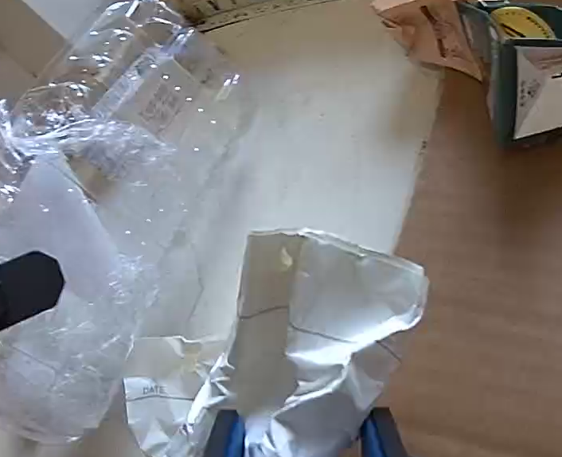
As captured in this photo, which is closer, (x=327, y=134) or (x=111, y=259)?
(x=111, y=259)

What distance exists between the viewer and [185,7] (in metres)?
0.372

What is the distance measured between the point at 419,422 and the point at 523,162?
0.098 meters

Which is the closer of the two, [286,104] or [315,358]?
[315,358]

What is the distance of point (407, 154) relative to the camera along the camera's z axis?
0.650 ft

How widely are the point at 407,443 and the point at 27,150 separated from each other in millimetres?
155

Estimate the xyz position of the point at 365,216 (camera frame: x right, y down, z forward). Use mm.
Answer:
(34, -5, 193)

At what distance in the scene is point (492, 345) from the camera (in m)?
0.133

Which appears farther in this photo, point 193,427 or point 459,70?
point 459,70

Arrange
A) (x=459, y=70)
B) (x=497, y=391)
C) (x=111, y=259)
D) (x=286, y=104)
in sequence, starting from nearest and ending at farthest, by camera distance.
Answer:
(x=497, y=391) → (x=111, y=259) → (x=459, y=70) → (x=286, y=104)

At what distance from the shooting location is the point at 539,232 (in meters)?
0.142

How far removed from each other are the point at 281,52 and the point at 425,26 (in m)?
0.120

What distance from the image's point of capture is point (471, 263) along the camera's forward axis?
15.0 centimetres

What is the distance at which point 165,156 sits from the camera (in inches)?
7.27

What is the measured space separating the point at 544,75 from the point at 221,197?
0.534 feet

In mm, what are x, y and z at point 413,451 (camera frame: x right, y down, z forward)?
(39, 65, 128)

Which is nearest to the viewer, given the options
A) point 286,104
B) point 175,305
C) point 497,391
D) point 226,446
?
point 226,446

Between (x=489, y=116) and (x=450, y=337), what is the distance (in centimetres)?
9.0

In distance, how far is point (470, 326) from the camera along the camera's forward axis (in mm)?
139

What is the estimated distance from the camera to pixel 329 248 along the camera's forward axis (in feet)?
0.373

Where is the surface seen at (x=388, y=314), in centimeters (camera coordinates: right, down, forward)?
(2.4, 1.9, 10.4)

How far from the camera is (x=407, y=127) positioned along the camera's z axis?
0.674 ft

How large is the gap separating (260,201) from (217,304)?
53 millimetres
